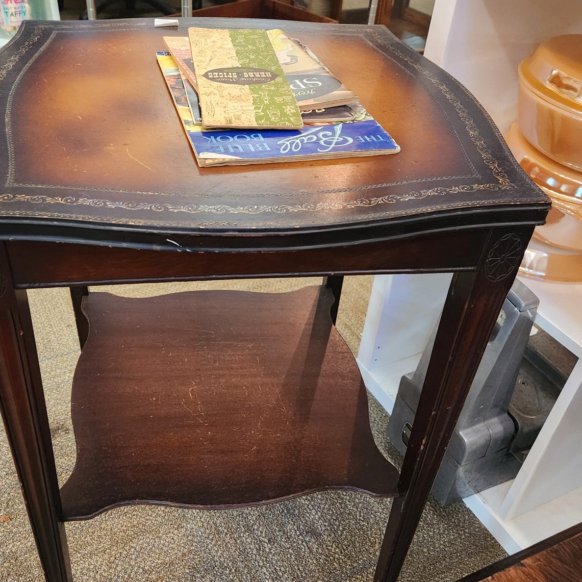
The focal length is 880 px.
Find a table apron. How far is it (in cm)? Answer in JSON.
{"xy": [235, 264], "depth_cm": 66.3}
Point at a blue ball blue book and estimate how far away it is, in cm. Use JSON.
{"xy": [273, 139], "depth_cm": 72.4}
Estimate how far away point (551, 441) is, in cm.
96.3
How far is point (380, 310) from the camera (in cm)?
120.3
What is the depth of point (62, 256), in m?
0.639
